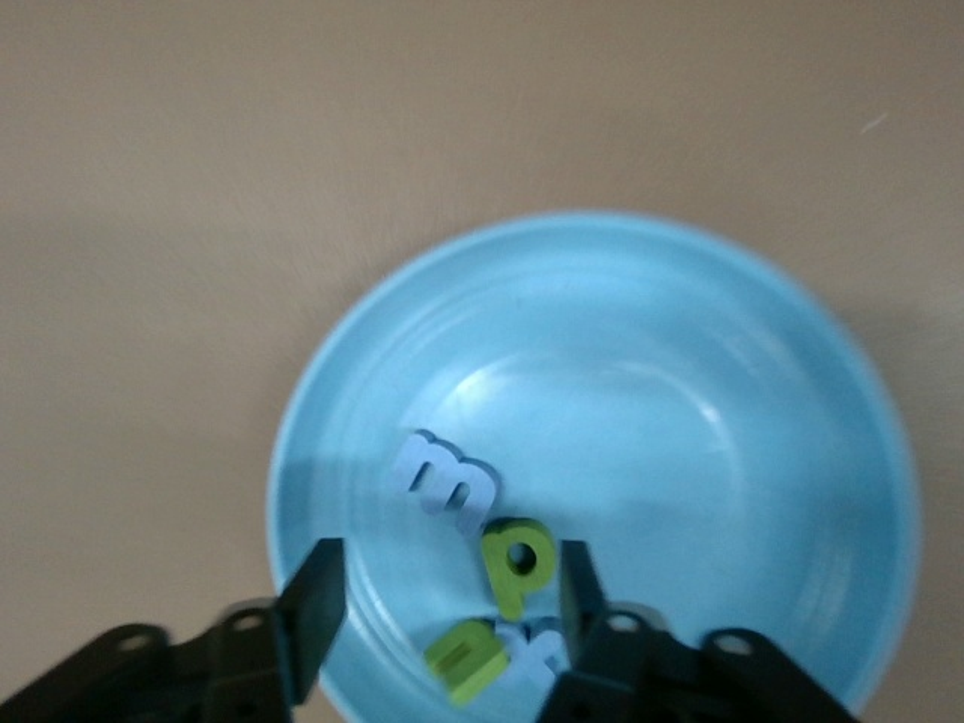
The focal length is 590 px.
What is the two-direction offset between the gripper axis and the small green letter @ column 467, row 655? Right 0.4cm / down 4.0cm
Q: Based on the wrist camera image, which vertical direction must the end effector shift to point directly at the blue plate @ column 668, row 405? Up
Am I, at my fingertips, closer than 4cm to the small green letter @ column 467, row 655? No
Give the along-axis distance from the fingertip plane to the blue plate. Around 3.8cm
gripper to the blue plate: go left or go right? Right
